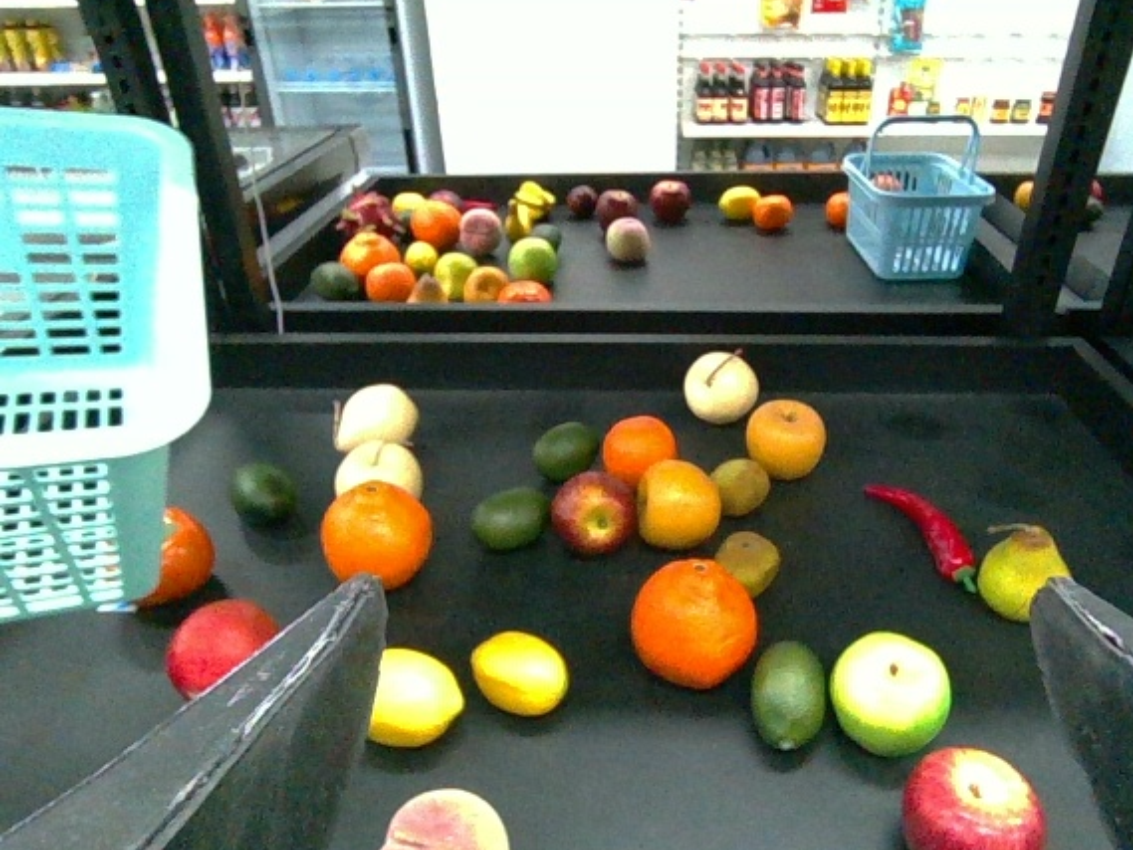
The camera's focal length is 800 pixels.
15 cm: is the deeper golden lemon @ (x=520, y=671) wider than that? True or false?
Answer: False
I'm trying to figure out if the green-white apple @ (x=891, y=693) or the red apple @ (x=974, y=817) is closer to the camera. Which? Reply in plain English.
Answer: Looks like the red apple.
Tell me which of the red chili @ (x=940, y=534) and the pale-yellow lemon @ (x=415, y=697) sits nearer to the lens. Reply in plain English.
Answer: The pale-yellow lemon.
